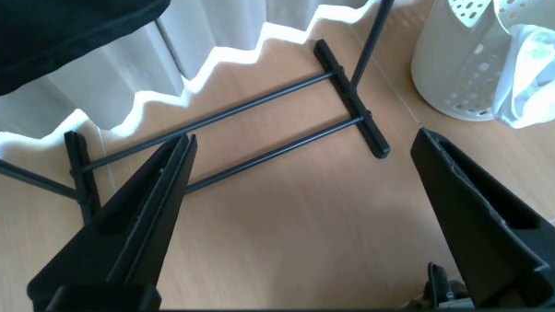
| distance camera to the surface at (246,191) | 79.0 cm |
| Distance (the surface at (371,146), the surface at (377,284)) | 34.6 cm |
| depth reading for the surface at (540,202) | 76.3 cm |
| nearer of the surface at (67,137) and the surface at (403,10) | the surface at (67,137) |
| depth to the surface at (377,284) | 70.1 cm |
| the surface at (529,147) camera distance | 82.2 cm |
